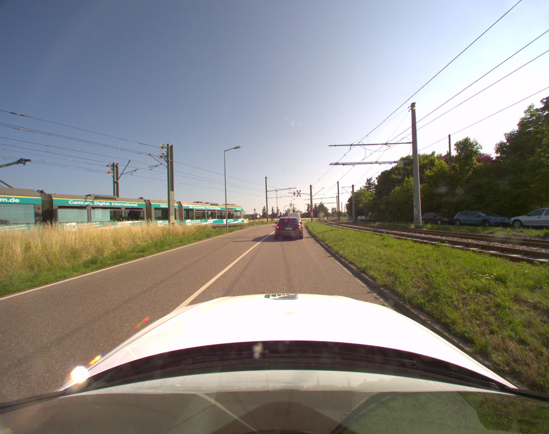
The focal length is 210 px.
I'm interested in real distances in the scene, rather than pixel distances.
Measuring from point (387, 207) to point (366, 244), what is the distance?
118 ft

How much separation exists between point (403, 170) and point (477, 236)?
3353 cm

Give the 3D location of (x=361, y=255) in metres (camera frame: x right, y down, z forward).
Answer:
(2.60, 1.22, 6.46)

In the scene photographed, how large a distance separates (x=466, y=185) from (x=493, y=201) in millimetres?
3094

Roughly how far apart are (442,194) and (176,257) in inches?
1321

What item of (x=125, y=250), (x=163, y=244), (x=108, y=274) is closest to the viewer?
(x=108, y=274)

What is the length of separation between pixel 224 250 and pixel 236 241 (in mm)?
2951

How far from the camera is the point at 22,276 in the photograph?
5174 mm

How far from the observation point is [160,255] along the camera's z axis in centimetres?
842

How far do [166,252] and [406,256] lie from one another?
30.2ft

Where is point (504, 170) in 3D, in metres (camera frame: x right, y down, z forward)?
(23.11, -4.62, 21.02)

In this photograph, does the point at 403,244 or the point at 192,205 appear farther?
the point at 192,205

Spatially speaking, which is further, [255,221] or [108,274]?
[255,221]

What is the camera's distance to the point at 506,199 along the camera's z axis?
725 inches

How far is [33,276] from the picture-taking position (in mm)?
5212

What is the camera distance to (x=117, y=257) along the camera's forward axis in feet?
25.9

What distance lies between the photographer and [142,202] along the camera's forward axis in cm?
1954

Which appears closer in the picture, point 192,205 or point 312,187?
point 192,205

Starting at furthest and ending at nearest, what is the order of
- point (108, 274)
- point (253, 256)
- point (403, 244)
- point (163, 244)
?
1. point (163, 244)
2. point (253, 256)
3. point (403, 244)
4. point (108, 274)

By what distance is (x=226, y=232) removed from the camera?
1918 cm

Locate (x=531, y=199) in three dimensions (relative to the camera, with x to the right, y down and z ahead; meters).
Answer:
(21.64, -1.41, 17.57)

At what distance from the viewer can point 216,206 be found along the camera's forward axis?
28017 millimetres

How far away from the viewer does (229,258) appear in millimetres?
7477
